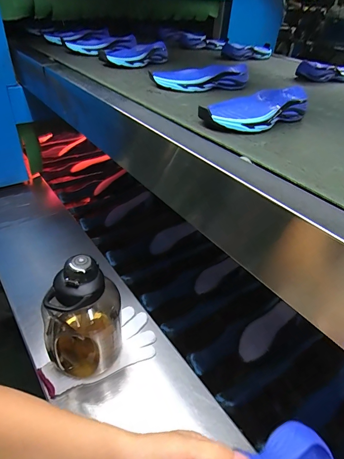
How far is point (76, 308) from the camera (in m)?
0.461
